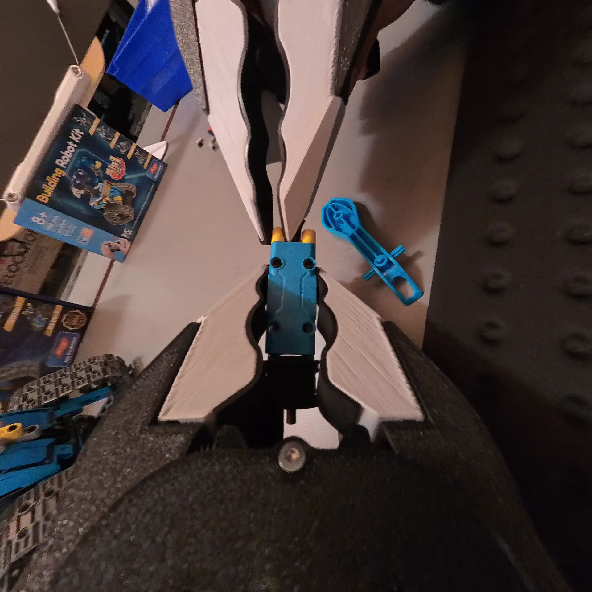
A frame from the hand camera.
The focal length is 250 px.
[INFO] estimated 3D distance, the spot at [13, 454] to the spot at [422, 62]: 0.409 m
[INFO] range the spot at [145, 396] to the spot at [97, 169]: 0.451 m
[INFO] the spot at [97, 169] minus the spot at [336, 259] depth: 0.193 m
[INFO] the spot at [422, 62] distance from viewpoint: 0.185 m
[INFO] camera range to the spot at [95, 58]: 0.355 m
